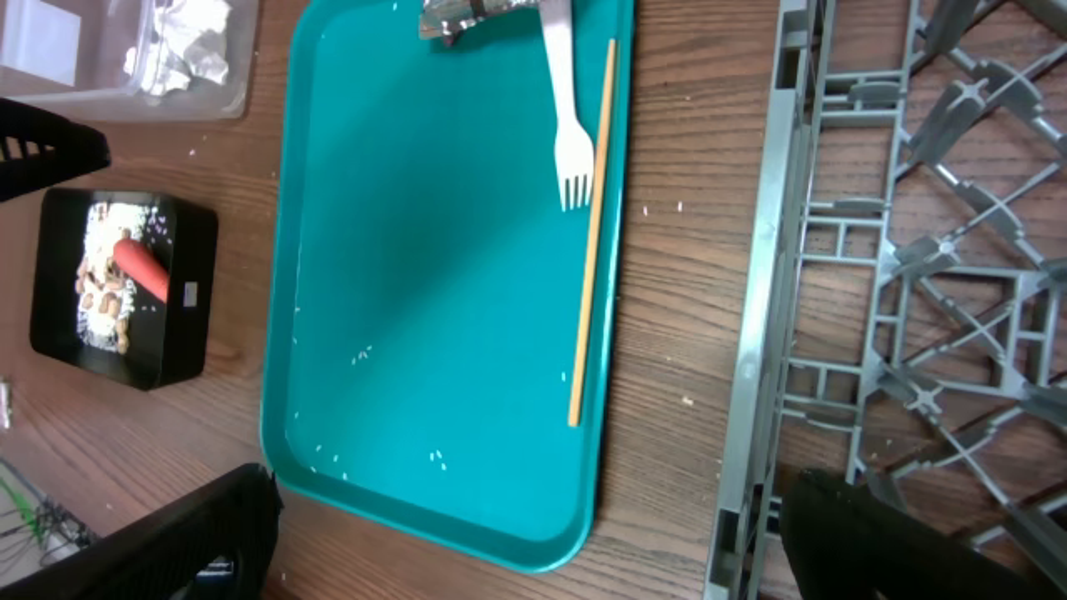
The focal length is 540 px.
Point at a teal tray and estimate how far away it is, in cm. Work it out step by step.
Pixel: (417, 434)
Endpoints: (423, 536), (464, 34)
Size in pixels = √((464 − 423)² + (536 − 34)²) = 504 px
True size ≈ 35.7 cm
Depth = focal length × true size ÷ size in pixels = 540 × 35.7 ÷ 504 = 38.2 cm
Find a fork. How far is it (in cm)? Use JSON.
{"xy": [572, 139], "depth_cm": 33.7}
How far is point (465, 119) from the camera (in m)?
0.386
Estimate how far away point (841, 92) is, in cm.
27.1
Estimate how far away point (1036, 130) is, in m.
0.231
